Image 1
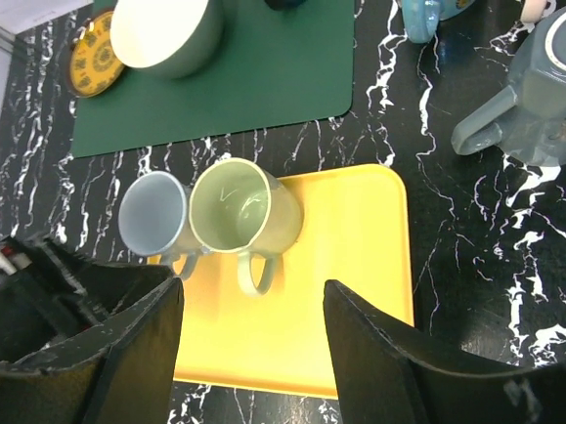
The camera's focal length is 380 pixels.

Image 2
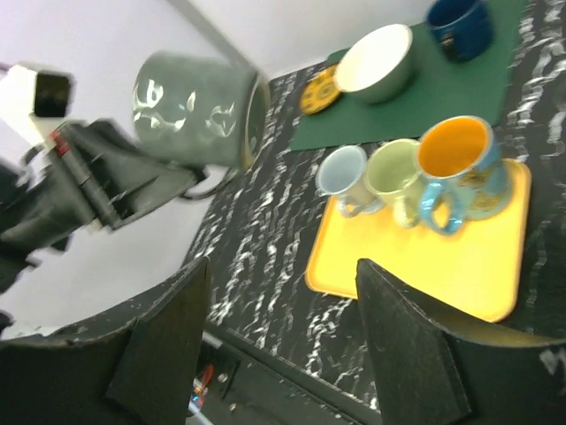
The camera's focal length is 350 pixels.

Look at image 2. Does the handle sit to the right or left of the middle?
right

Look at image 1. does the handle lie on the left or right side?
right

